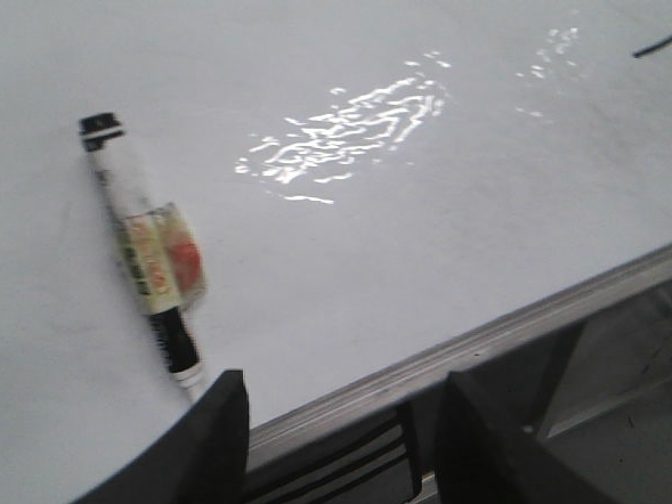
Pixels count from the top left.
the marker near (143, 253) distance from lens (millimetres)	218
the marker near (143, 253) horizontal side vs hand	left
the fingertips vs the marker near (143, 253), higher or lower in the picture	lower
